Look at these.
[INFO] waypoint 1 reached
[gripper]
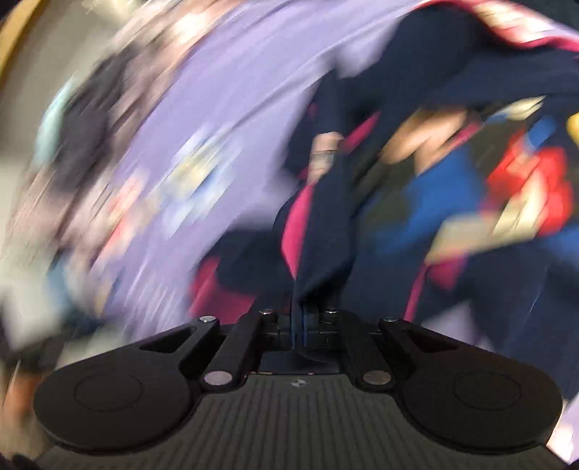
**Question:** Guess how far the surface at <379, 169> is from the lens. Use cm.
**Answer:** The depth is 17.5 cm.

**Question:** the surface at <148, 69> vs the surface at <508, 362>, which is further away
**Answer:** The surface at <148, 69> is more distant.

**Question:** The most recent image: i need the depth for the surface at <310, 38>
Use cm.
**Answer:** Estimated at 27.7 cm.

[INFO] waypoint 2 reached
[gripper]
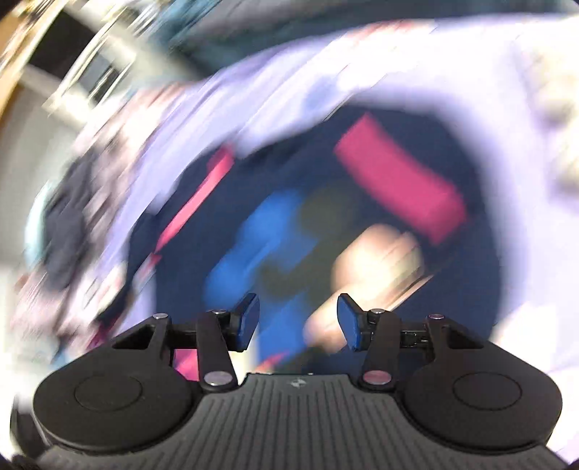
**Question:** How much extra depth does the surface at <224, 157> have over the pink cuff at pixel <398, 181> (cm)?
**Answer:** Around 15.5 cm deeper.

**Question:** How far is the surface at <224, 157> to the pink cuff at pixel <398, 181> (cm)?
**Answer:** It's about 27.5 cm.

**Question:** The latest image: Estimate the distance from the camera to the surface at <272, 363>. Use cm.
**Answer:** 25.6 cm from the camera.

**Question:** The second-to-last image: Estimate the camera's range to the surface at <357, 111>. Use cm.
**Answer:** Roughly 19.3 cm.

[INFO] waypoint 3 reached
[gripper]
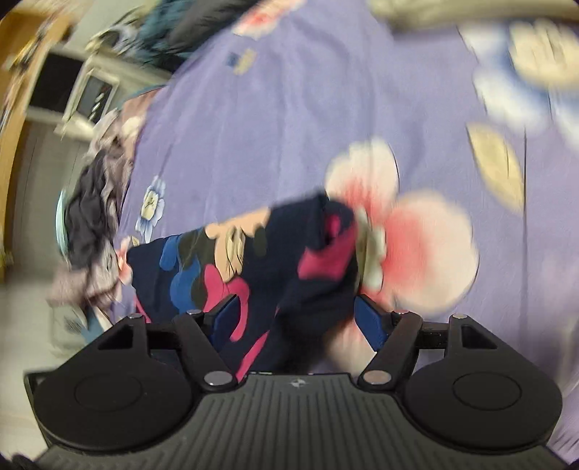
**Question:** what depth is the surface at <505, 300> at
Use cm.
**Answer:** 10.7 cm from the camera.

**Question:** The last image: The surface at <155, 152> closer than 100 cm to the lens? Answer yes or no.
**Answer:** yes

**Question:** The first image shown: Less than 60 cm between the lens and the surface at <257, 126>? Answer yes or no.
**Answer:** yes

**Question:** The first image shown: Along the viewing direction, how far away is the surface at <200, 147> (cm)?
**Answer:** The depth is 32.2 cm.

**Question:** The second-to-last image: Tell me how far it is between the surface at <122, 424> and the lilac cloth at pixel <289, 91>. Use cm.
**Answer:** Estimated: 44.9 cm.

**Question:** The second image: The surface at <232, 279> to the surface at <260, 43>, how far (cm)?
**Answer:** Approximately 94.2 cm.

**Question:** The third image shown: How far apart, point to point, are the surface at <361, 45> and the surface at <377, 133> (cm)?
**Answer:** Roughly 11.1 cm.

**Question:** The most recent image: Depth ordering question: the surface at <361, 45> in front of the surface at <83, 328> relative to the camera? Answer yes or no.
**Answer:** yes

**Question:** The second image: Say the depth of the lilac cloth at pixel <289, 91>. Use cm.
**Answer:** Close to 39.2 cm.

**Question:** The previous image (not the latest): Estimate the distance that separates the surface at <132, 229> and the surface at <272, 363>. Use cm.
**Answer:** About 43.8 cm.

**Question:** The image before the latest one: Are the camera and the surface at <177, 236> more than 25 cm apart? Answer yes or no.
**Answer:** yes

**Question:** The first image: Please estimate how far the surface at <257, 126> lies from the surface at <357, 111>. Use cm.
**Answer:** Somewhere around 13.0 cm.

